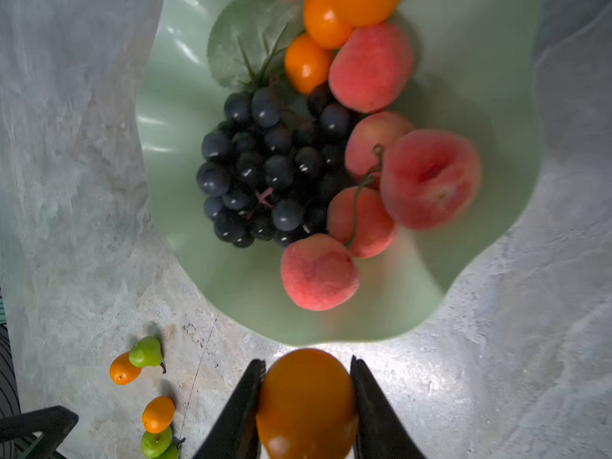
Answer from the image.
From the lens, the fruit bowl at (x=174, y=119) is about 18.2 cm away.
From the lens, the orange at (x=305, y=401) is about 7.5 cm away.
From the lens, the surface at (x=182, y=412) is about 30.5 cm away.
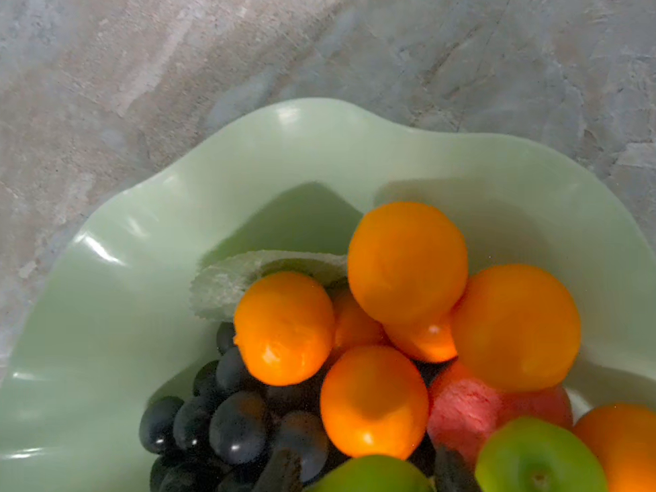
From the lens, the surface at (x=156, y=46) is about 21.1 cm away.
From the lens, the surface at (x=176, y=17) is about 20.8 cm away.
From the lens, the surface at (x=172, y=365) is about 17.7 cm away.
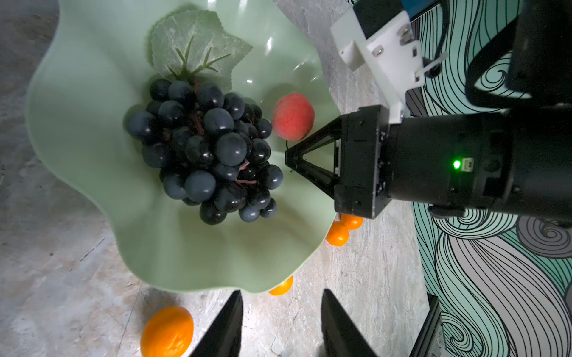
From the lens, the orange at (x=167, y=332) is about 13.1 cm away.
From the lens, the surface at (x=121, y=82) is about 11.9 cm away.
From the lens, the fruit bowl at (x=77, y=129) is about 9.6 cm away.
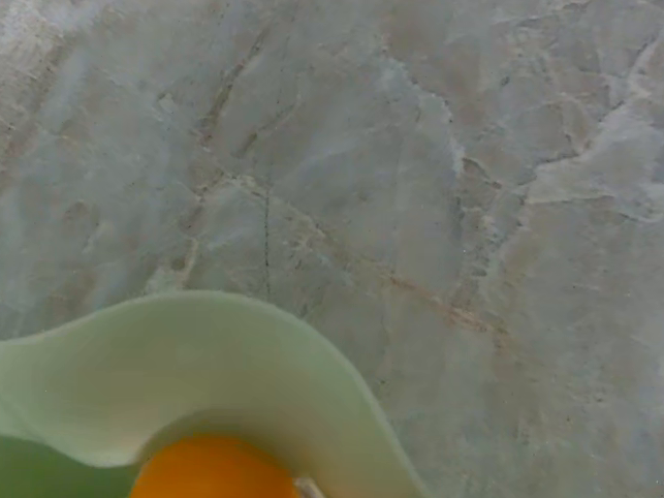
From the lens, the surface at (x=625, y=276) is about 15.5 cm away.
From the lens, the surface at (x=431, y=372) is about 16.3 cm away.
From the lens, the surface at (x=169, y=137) is about 17.5 cm away.
